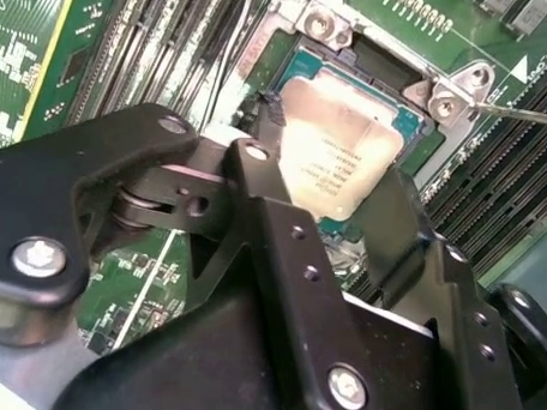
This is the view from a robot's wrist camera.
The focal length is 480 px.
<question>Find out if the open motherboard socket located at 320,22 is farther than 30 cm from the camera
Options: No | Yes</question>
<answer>No</answer>
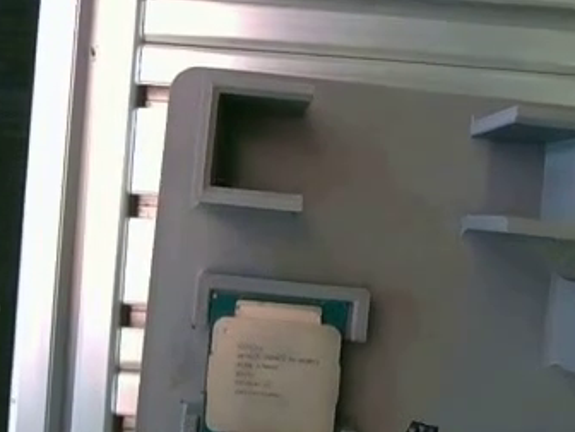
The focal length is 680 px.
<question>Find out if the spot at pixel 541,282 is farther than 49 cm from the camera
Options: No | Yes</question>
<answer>No</answer>
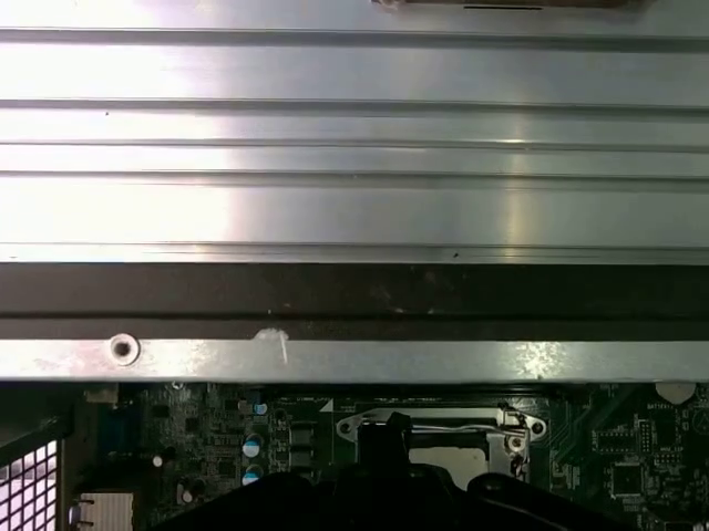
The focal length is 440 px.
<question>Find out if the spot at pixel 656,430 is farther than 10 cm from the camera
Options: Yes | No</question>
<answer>Yes</answer>
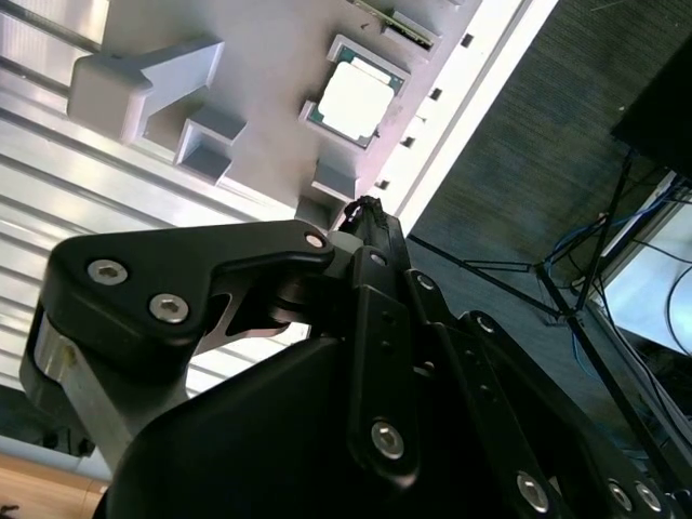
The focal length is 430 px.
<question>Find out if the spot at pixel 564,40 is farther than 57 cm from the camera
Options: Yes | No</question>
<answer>Yes</answer>
